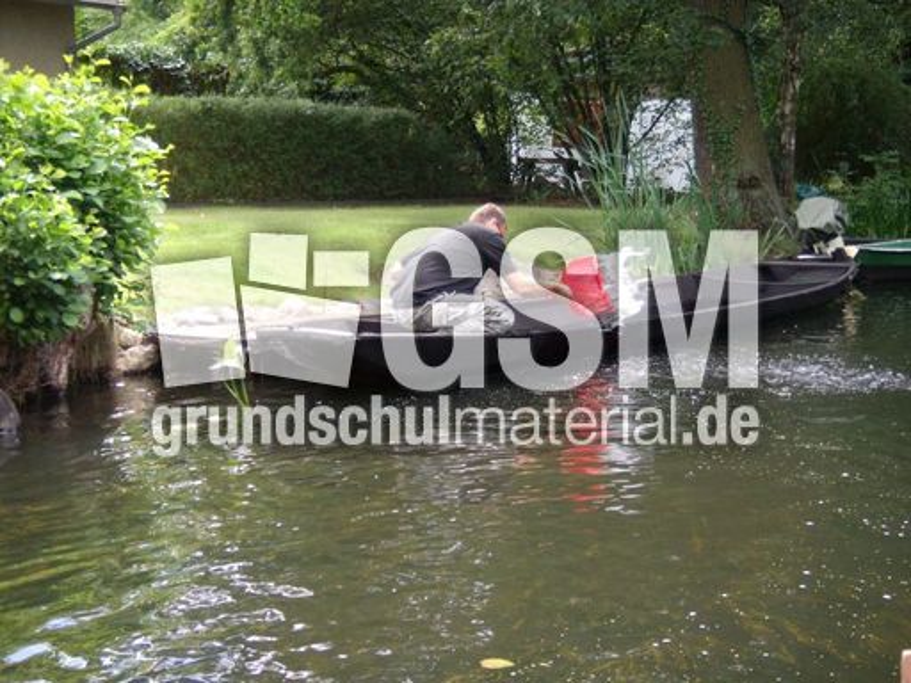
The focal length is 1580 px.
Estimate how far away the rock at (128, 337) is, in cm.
920.0
